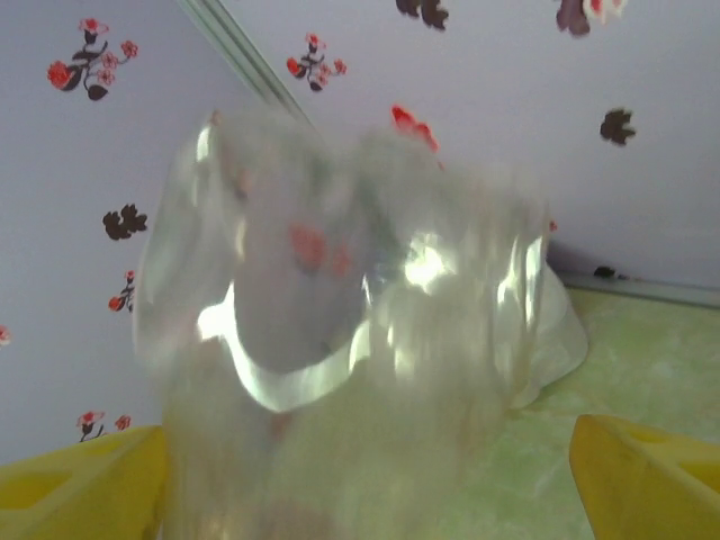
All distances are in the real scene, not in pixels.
The spot at x=115, y=253 and the spot at x=99, y=143 are 14.9 centimetres apart.
From where the picture was taken, the spot at x=551, y=118 is about 45.9 centimetres away.
Out of the spot at x=115, y=253 and the spot at x=660, y=151, the one further from the camera is the spot at x=115, y=253.
The estimated depth of the spot at x=647, y=151 from the camera is 42.2 centimetres.
The spot at x=446, y=42 is at a depth of 46.2 centimetres.
